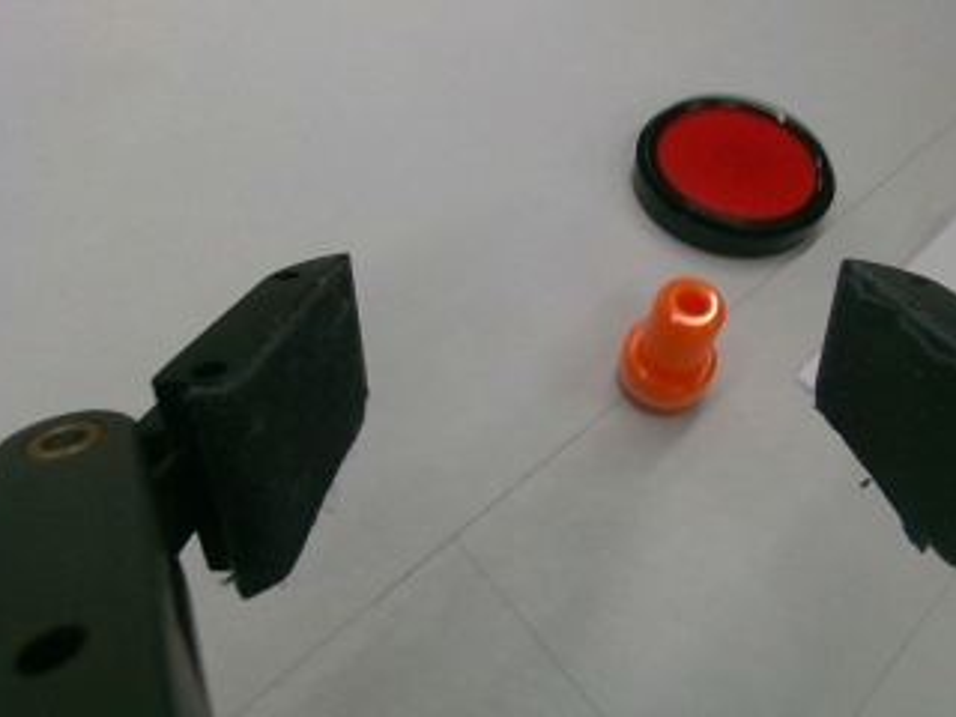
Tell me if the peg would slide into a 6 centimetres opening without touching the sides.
yes

